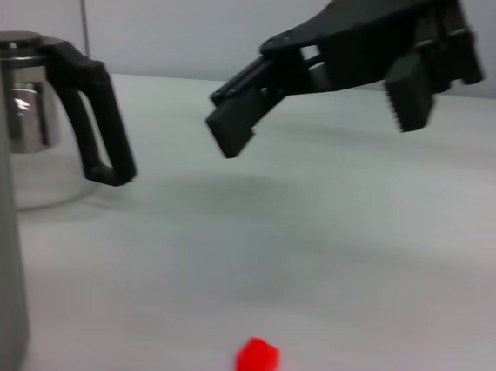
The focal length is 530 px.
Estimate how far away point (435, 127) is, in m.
0.586
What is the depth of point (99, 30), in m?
0.800
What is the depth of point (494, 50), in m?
0.696
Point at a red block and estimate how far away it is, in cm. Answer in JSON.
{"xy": [257, 356], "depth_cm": 25.1}
